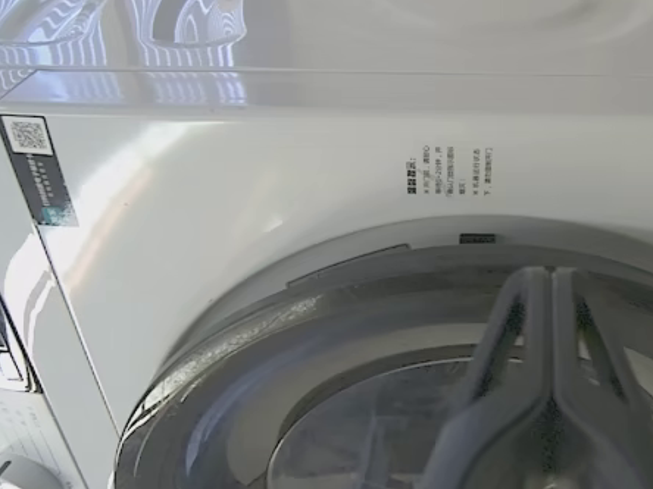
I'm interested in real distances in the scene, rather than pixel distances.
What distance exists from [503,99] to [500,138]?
0.089ft

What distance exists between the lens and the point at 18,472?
0.575m

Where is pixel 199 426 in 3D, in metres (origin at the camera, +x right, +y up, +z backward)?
(-0.067, -0.102, -0.456)

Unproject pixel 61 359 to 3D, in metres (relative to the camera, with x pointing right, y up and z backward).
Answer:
(-0.150, -0.065, -0.489)

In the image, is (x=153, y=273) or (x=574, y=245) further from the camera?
(x=153, y=273)

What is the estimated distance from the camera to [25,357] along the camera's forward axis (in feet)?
1.635

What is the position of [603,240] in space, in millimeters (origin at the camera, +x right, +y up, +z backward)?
(146, 1, -367)

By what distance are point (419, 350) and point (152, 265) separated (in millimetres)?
154

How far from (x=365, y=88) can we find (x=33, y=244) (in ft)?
0.643

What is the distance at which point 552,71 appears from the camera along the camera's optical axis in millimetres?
383

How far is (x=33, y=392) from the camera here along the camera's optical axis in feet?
1.698

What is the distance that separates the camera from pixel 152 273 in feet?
1.444

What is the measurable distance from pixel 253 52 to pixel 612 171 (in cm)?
22.0

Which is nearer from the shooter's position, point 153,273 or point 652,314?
point 652,314

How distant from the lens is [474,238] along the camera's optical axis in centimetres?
37.9

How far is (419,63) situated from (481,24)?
7.3cm

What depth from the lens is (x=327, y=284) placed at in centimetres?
39.1

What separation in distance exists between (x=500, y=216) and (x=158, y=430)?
22.9 centimetres

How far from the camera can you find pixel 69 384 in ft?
1.647

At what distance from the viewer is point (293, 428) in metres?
0.490
